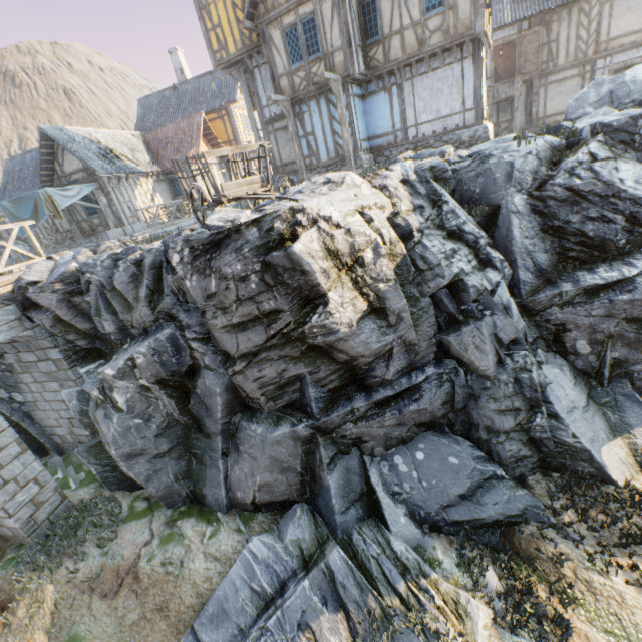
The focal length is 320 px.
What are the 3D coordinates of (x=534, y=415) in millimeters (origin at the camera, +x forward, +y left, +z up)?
(7707, -5118, -2276)

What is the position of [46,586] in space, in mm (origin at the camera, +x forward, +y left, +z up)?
(7121, 6086, -5886)

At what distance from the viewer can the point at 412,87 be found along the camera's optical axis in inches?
546

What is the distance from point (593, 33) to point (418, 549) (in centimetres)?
2650

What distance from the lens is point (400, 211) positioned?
7.44m

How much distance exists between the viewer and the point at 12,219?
55.6ft

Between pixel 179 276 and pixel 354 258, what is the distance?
374cm

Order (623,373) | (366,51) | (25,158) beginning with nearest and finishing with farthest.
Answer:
(623,373) < (366,51) < (25,158)

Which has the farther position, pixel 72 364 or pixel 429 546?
pixel 72 364

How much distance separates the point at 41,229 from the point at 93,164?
780 centimetres

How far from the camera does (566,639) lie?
5590 millimetres

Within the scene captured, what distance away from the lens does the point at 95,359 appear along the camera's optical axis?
929cm

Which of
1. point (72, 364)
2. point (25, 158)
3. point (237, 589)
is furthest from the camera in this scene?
point (25, 158)

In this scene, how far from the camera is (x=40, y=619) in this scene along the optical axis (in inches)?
267

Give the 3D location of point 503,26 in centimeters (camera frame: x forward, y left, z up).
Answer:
(1842, -1045, 1690)

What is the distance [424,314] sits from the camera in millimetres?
7414

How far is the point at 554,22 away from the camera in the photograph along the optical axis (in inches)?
706

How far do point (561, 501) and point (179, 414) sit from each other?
363 inches

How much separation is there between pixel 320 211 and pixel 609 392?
8.88 m

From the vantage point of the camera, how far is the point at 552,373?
817 cm

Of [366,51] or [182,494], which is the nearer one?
[182,494]

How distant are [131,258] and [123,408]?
3.57 metres

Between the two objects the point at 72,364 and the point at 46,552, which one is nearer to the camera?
the point at 46,552
